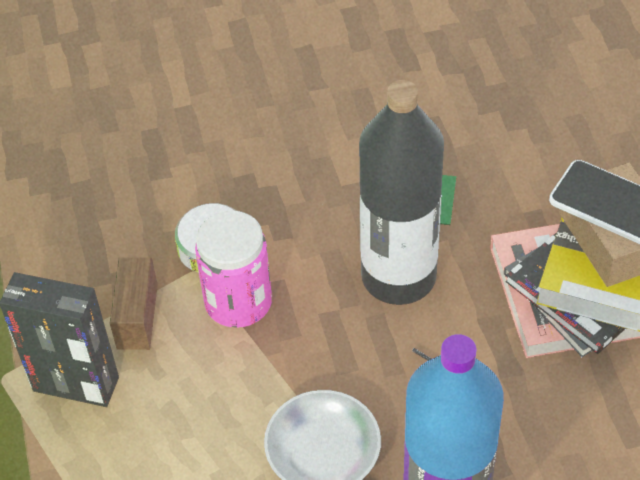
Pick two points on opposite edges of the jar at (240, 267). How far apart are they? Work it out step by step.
Physical span: about 7.5 cm
Opposite edges: (199, 272), (268, 265)
Span in pixels = sqrt((268 - 199)^2 + (272 - 265)^2) = 69 px
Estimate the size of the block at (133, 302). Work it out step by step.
Physical span: about 10.5 cm
Opposite edges: (128, 349), (139, 257)
Span in pixels = sqrt((139 - 128)^2 + (349 - 257)^2) = 93 px
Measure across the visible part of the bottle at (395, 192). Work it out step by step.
Physical span: about 8.4 cm
Opposite edges: (360, 192), (440, 192)
Span in pixels = 440 - 360 = 80 px
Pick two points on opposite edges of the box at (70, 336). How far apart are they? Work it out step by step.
Physical span: about 10.0 cm
Opposite edges: (17, 351), (104, 327)
Span in pixels = sqrt((104 - 17)^2 + (351 - 327)^2) = 90 px
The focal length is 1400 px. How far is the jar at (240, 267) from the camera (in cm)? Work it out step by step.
Distance = focal length * physical span / span in pixels = 1400 * 7.5 / 69 = 152.2 cm
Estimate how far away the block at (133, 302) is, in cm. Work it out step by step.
Distance = focal length * physical span / span in pixels = 1400 * 10.5 / 93 = 158.1 cm
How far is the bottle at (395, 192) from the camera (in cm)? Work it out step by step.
Distance = focal length * physical span / span in pixels = 1400 * 8.4 / 80 = 147.0 cm
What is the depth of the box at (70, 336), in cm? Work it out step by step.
Distance = focal length * physical span / span in pixels = 1400 * 10.0 / 90 = 155.6 cm
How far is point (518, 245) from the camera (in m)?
1.62
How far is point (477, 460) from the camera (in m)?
1.28
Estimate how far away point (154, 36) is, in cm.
188.6
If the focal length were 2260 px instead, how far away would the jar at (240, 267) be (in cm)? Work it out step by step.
Distance = focal length * physical span / span in pixels = 2260 * 7.5 / 69 = 245.7 cm
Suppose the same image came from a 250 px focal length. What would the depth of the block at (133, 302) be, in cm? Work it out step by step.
Distance = focal length * physical span / span in pixels = 250 * 10.5 / 93 = 28.2 cm
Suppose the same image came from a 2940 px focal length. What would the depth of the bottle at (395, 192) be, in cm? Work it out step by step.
Distance = focal length * physical span / span in pixels = 2940 * 8.4 / 80 = 308.7 cm
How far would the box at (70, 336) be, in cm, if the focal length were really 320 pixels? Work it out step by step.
Distance = focal length * physical span / span in pixels = 320 * 10.0 / 90 = 35.6 cm
